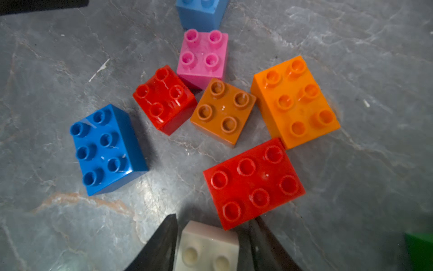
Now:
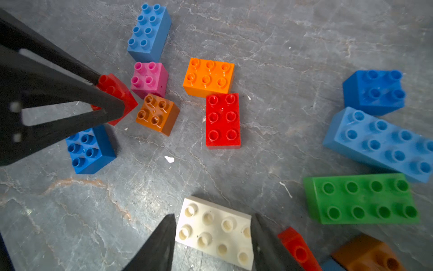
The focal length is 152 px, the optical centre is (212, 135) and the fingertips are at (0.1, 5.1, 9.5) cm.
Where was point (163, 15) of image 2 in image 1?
out of view
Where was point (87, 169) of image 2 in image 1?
[107, 189]
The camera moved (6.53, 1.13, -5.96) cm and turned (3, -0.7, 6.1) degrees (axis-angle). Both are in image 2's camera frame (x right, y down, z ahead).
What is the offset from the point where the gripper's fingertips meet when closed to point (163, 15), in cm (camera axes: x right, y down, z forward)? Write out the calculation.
In image 1: out of view, so can't triangulate
Estimated depth ≈ 18.4 cm
Right of the camera ≈ -6.0 cm
Down from the camera ≈ -13.6 cm
From the fingertips = (right, down, depth) − fingertips = (-6.0, -13.6, 18.4) − (0.1, 5.1, 9.5) = (-6.1, -18.7, 8.9) cm
If I closed now, would that point be between the fingertips? no
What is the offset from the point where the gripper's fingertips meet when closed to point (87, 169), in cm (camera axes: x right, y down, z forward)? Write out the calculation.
In image 1: (107, 189)
Lens distortion: small
With the camera's turn undone = (107, 189) rotated by (-3, 0.7, -6.1) degrees = (114, 209)
Shift in y = 209 − 169 = 40 px
Pixels from centre = 209 − 135 = 74 px
Depth = (focal length × move down − pixels from centre × move ahead) / shift = (152 × 1.13 − 74 × (-5.96)) / 40 = (171.76 − (-441.04)) / 40 = 612.8 / 40 = 15.3 cm
Right of the camera ≈ -12.6 cm
Down from the camera ≈ 3.2 cm
From the fingertips = (right, down, depth) − fingertips = (-12.6, 3.2, 15.3) − (0.1, 5.1, 9.5) = (-12.7, -1.9, 5.8) cm
If I closed now, would that point be between the fingertips? no
